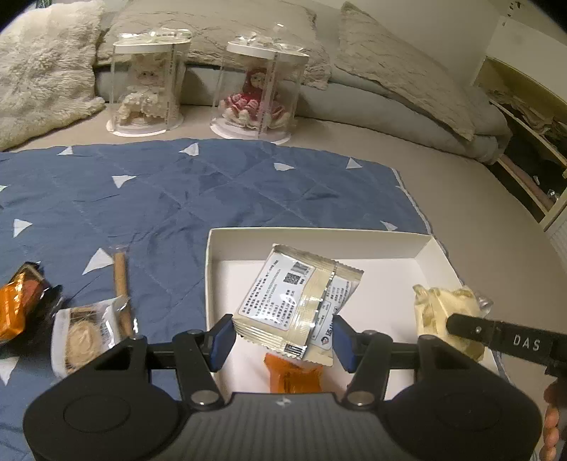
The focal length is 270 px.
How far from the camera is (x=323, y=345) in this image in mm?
139

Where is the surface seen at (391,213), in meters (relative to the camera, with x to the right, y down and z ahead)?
(0.199, -0.084, 0.460)

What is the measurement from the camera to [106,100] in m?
0.521

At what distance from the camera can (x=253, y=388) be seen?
0.222 m

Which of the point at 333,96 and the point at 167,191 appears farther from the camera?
the point at 333,96

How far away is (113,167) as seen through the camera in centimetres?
35.9

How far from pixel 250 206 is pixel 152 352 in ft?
0.987

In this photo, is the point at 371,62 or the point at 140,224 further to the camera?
the point at 371,62

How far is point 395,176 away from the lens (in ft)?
1.818

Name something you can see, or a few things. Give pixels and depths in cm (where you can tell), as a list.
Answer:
- orange packet [294, 376]: 21.0 cm
- clear-wrapped biscuit [85, 337]
- white tray [213, 270]
- blue blanket [184, 192]: 35.7 cm
- orange bag [18, 305]
- brown stick [121, 284]: 24.6 cm

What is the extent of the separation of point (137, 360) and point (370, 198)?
1.545ft

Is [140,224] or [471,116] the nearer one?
[140,224]

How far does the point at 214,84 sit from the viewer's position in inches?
23.37

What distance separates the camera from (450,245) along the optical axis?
477 millimetres

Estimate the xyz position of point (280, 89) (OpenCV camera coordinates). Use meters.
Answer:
(-0.007, -0.376, 0.500)

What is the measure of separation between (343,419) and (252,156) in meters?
0.455

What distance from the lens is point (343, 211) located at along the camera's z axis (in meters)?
0.423

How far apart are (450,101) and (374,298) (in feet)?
3.299
